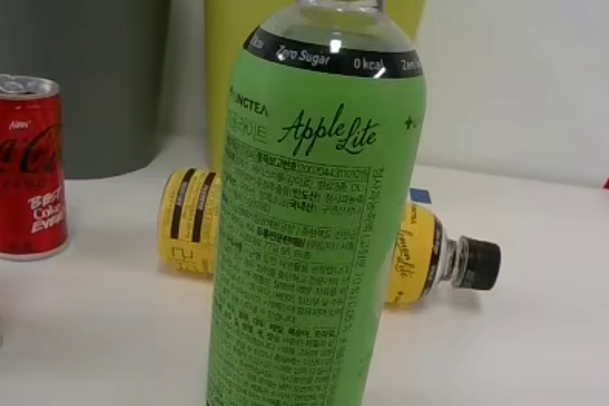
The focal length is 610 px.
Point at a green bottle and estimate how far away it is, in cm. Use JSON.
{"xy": [318, 241], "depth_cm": 18.3}
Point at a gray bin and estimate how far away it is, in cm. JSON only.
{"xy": [59, 10], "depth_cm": 44.1}
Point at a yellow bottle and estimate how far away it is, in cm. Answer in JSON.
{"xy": [429, 249], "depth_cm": 35.0}
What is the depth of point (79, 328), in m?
0.326
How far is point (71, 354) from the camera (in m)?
0.305
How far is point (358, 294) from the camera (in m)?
0.196
